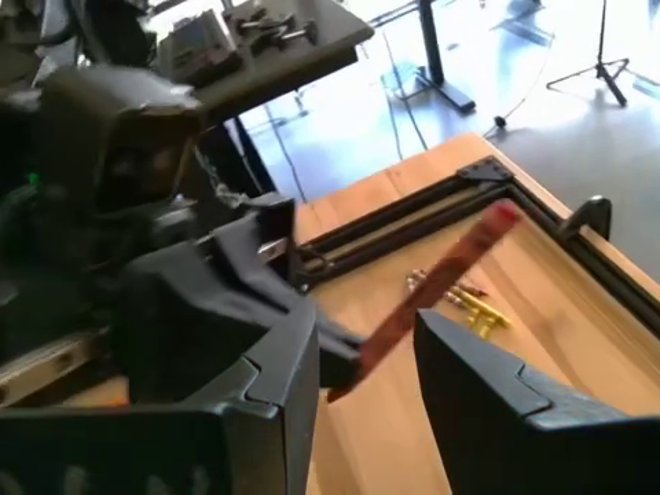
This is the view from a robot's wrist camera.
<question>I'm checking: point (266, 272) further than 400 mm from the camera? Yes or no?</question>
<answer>no</answer>
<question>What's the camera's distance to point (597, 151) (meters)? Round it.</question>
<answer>1.83</answer>
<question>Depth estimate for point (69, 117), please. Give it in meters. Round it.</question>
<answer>0.15</answer>
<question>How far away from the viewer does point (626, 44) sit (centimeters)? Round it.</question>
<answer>231</answer>
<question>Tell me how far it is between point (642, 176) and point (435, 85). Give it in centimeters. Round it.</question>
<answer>130</answer>
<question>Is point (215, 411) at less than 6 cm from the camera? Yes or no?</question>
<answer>yes</answer>
